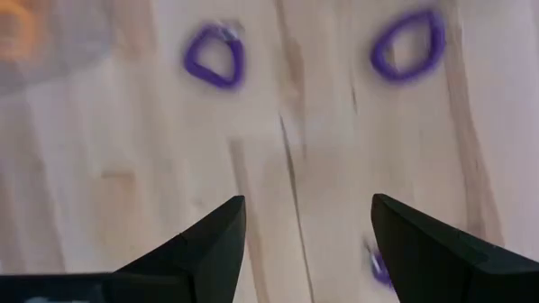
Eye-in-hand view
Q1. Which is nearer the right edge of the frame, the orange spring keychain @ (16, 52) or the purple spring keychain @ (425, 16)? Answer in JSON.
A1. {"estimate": "the purple spring keychain"}

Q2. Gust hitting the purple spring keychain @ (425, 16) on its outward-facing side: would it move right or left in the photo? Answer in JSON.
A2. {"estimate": "left"}

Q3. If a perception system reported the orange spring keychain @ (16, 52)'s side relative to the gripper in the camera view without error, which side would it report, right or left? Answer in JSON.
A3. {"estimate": "left"}

